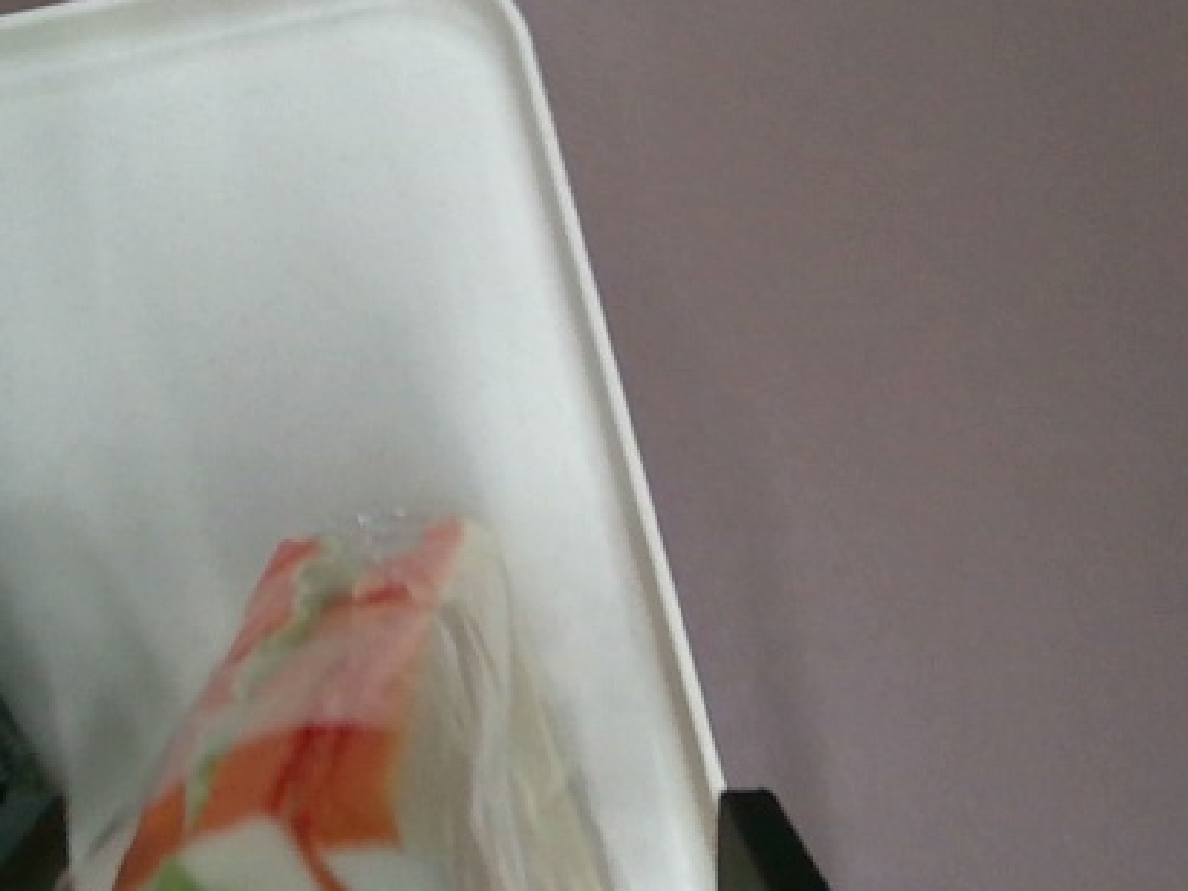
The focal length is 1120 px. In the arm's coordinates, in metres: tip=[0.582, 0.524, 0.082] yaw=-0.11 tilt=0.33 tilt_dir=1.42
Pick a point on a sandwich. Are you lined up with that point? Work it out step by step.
Sandwich: at (347, 826)
Going straight down, the gripper lands at: (406, 799)
Error right in the picture ≈ -0.008 m
Error up in the picture ≈ -0.003 m
Picture right, in the arm's axes = (cos(yaw), sin(yaw)) = (cos(-0.11), sin(-0.11)) = (0.994, -0.110)
Picture up, in the arm's axes = (-sin(yaw), cos(yaw)) = (0.110, 0.994)
Move = error right × picture right + error up × picture up = -0.008 × (0.994, -0.110) + (-0.003) × (0.110, 0.994) = (-0.008, -0.002) m
New position = tip + move = (0.582, 0.524) + (-0.008, -0.002) = (0.574, 0.522) m
Length of the move = √((-0.008)² + (-0.002)²) = 0.008 m
Lined up (within 0.02 m)? 0.008 < 0.02, so yes
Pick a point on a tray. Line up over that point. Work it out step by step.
Tray: at (116, 304)
Going straight down, the gripper lands at: (406, 799)
Error right in the picture ≈ -0.073 m
Error up in the picture ≈ 0.104 m
Picture right, in the arm's axes = (cos(yaw), sin(yaw)) = (cos(-0.11), sin(-0.11)) = (0.994, -0.110)
Picture up, in the arm's axes = (-sin(yaw), cos(yaw)) = (0.110, 0.994)
Move = error right × picture right + error up × picture up = -0.073 × (0.994, -0.110) + 0.104 × (0.110, 0.994) = (-0.061, 0.111) m
New position = tip + move = (0.582, 0.524) + (-0.061, 0.111) = (0.521, 0.635) m
Length of the move = √((-0.061)² + 0.111²) = 0.127 m
Lined up to begin with (within 0.02 m)? 0.127 ≥ 0.02, so no
